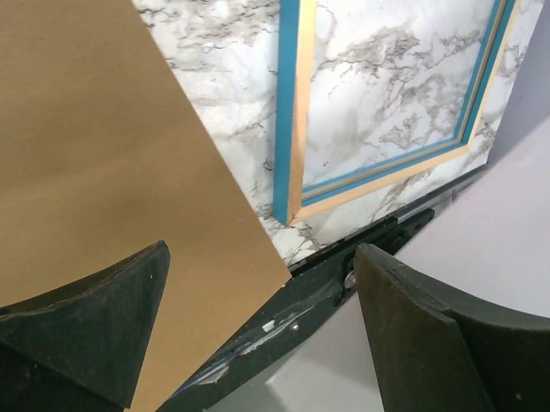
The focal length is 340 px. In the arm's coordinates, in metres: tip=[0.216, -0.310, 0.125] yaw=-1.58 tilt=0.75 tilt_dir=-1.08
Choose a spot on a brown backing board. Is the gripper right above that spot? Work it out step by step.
Brown backing board: pixel (113, 169)
Where the gripper would land: (164, 174)
Error right in the picture ≈ -0.029 m
Error up in the picture ≈ 0.012 m
Picture right, in the arm's axes = (cos(yaw), sin(yaw)) = (cos(-1.58), sin(-1.58)) = (-0.009, -1.000)
Picture up, in the arm's axes = (-sin(yaw), cos(yaw)) = (1.000, -0.009)
Move = error right × picture right + error up × picture up = -0.029 × (-0.009, -1.000) + 0.012 × (1.000, -0.009) = (0.012, 0.029) m
New position = tip + move = (0.216, -0.310) + (0.012, 0.029) = (0.228, -0.281) m
Distance to move = √(0.012² + 0.029²) = 0.031 m
Lined up (within 0.02 m)? 0.031 ≥ 0.02, so no
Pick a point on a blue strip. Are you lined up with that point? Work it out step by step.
Blue strip: pixel (289, 17)
Where the gripper would land: (164, 174)
Error right in the picture ≈ 0.098 m
Error up in the picture ≈ 0.089 m
Picture right, in the arm's axes = (cos(yaw), sin(yaw)) = (cos(-1.58), sin(-1.58)) = (-0.009, -1.000)
Picture up, in the arm's axes = (-sin(yaw), cos(yaw)) = (1.000, -0.009)
Move = error right × picture right + error up × picture up = 0.098 × (-0.009, -1.000) + 0.089 × (1.000, -0.009) = (0.088, -0.099) m
New position = tip + move = (0.216, -0.310) + (0.088, -0.099) = (0.304, -0.409) m
Distance to move = √(0.088² + (-0.099)²) = 0.132 m
Lined up (within 0.02 m)? 0.132 ≥ 0.02, so no
